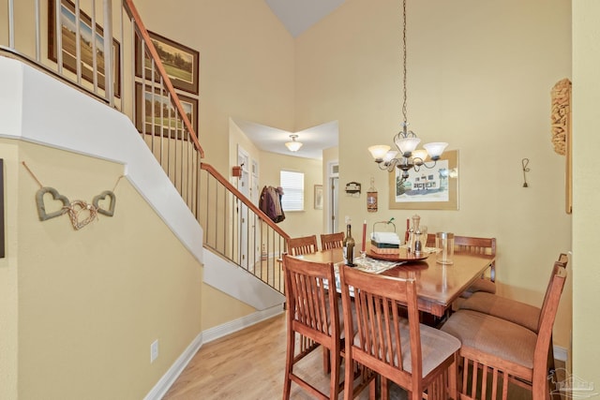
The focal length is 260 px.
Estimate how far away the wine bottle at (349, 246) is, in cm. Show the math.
Edges: (350, 222), (347, 265)
Real size ≈ 31.5 cm
Apparent size = √((350 − 347)² + (265 − 222)²) = 43 px
Distance from the camera = focal length × real size ÷ apparent size = 260 × 31.5 ÷ 43 = 190.5 cm
